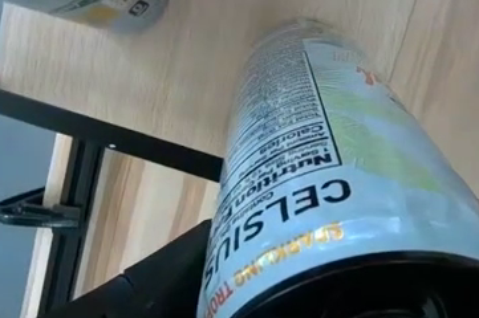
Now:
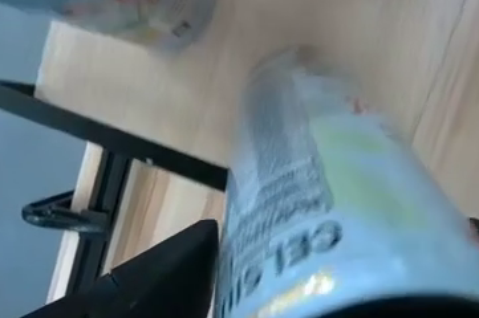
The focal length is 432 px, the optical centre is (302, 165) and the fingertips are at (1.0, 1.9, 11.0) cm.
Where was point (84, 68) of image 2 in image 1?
[41, 54]
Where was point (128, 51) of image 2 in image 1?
[85, 34]
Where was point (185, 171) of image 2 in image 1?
[159, 158]
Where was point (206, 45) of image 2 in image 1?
[165, 25]
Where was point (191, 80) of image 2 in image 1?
[152, 61]
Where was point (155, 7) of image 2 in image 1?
out of view
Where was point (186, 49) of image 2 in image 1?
[146, 30]
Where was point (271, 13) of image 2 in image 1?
out of view
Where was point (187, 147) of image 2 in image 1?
[155, 132]
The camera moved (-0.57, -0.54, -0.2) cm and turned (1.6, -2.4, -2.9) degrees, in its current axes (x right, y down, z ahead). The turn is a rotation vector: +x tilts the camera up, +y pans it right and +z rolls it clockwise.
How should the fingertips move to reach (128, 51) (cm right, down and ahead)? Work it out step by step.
Match in image 1: (85, 34)
Lens distortion: small
Corrected for the turn = (85, 34) rotated by (-1.6, 2.4, 2.9) degrees = (115, 39)
Parallax in x = 115 - 128 = -13 px
Pixels from centre = 115 - 302 = -187 px
Depth = (focal length × move right - pixels from centre × move ahead) / parallax = (432 × (-0.57) - (-187) × (-0.2)) / (-13) = (-246.24 - 37.4) / (-13) = -283.64 / (-13) = 21.8 cm
Right of the camera = (x - centre x) × depth / focal length = (128 - 302) × 21.8 / 432 = -8.8 cm
Down from the camera = (y - centre y) × depth / focal length = (51 - 165) × 21.8 / 432 = -5.8 cm
Offset = (right, down, depth) - fingertips = (-8.8, -5.8, 21.8) - (1.0, 1.9, 11.0) = (-9.8, -7.7, 10.8) cm
Would the fingertips close on that exact spot? no
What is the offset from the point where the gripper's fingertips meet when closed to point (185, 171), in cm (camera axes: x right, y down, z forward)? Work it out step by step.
Match in image 1: (159, 158)
Lens distortion: small
Corrected for the turn = (159, 158) rotated by (-1.6, 2.4, 2.9) degrees = (179, 163)
Parallax in y = 163 - 171 = -8 px, too small to triangulate
Estimated depth ≈ 19.0 cm
Right of the camera = (x - centre x) × depth / focal length = (185 - 302) × 19.0 / 432 = -5.1 cm
Down from the camera = (y - centre y) × depth / focal length = (171 - 165) × 19.0 / 432 = 0.3 cm
Offset = (right, down, depth) - fingertips = (-5.1, 0.3, 19.0) - (1.0, 1.9, 11.0) = (-6.1, -1.6, 8.0) cm
Would the fingertips close on that exact spot? no
